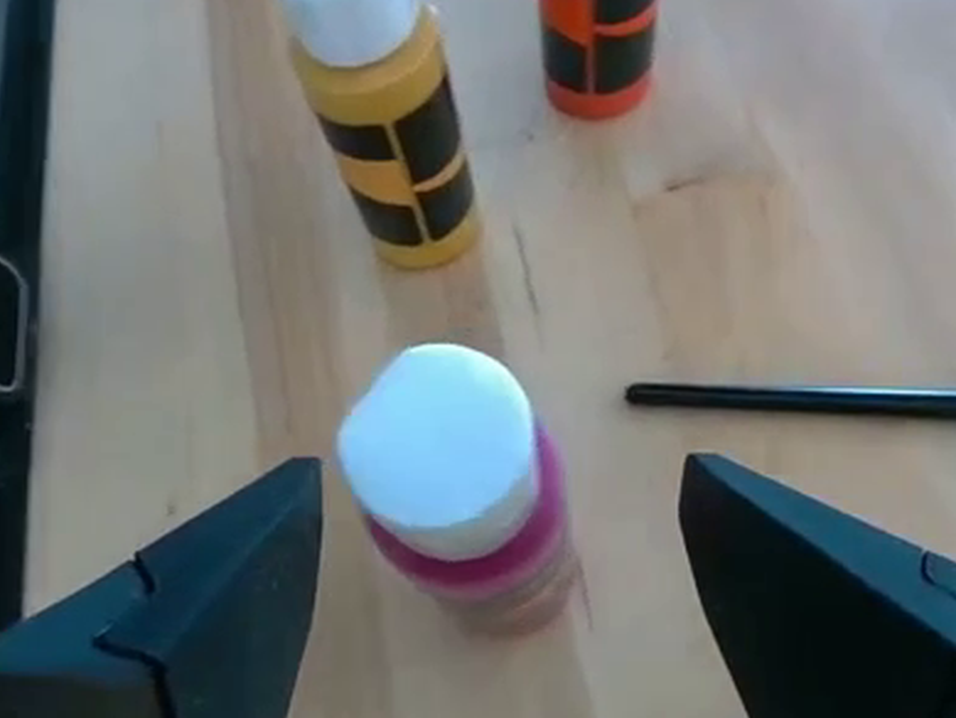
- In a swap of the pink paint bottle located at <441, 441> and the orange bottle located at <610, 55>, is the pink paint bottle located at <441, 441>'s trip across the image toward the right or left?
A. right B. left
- A. right
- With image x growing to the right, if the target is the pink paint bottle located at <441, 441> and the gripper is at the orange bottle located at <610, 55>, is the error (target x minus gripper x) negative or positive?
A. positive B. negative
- B. negative
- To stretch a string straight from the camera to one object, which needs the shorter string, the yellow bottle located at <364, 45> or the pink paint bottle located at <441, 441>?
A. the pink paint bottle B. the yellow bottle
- A. the pink paint bottle
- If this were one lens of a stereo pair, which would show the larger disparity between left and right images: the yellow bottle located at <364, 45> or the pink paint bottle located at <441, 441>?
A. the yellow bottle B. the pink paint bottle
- B. the pink paint bottle
